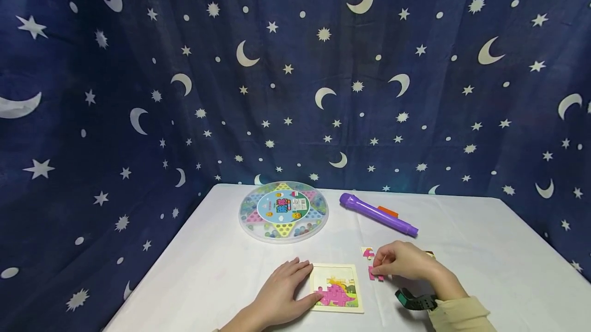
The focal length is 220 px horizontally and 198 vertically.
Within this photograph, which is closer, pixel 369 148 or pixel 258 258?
pixel 258 258

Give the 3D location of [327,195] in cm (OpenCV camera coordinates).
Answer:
(11.7, 11.4, 74.4)

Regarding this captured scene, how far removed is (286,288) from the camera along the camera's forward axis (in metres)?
0.424

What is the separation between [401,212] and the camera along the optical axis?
25.88 inches

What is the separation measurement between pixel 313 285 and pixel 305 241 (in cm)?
12.5

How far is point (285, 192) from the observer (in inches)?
29.85

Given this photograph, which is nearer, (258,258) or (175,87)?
(258,258)

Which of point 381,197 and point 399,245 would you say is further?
point 381,197

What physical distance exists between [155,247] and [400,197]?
0.743 metres

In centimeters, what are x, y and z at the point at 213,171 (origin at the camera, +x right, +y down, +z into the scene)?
(-30.8, 2.0, 82.6)

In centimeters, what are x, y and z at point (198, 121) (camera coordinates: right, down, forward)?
(-31.2, -16.5, 71.0)

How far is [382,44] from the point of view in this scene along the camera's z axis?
1.796 ft

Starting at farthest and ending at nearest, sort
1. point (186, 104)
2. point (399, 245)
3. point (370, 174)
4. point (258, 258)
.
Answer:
1. point (370, 174)
2. point (186, 104)
3. point (258, 258)
4. point (399, 245)

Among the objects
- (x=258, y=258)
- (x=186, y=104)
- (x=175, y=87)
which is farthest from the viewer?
(x=186, y=104)

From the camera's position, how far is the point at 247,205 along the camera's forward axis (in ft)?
2.323

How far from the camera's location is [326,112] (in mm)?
656

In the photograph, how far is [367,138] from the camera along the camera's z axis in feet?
2.265

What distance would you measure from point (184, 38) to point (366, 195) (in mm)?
748

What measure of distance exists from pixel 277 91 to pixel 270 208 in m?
0.397

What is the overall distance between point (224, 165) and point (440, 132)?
0.733 m

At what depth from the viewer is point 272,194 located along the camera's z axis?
74.7 cm

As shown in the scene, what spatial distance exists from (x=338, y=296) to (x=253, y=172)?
0.524 metres

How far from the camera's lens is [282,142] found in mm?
729
